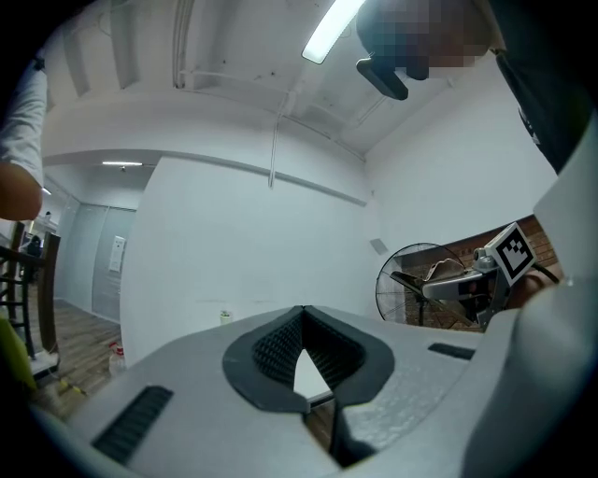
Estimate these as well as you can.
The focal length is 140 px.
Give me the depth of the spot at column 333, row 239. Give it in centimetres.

134.1cm.

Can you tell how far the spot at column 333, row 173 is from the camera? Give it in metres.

1.552m.

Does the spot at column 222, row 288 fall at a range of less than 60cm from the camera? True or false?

False.

